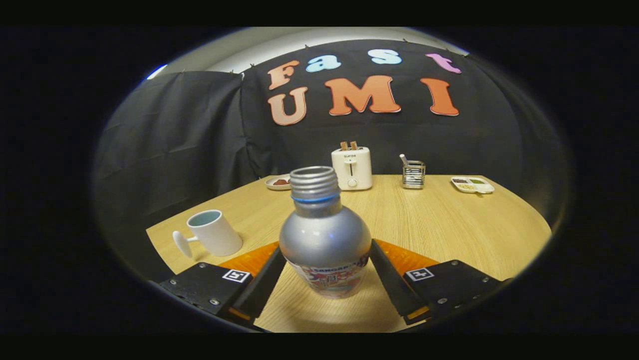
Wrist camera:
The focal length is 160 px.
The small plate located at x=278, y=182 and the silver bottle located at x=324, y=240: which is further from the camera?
Farther: the small plate

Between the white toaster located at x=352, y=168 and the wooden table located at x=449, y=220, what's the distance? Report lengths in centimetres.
Around 35.1 cm, point to point.

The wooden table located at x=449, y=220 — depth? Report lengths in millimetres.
Close to 268 mm.

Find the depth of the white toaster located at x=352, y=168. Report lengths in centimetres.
Depth: 53.1 cm.

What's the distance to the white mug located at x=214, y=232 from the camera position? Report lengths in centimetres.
22.0 cm or so.

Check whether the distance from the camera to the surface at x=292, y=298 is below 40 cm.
Yes

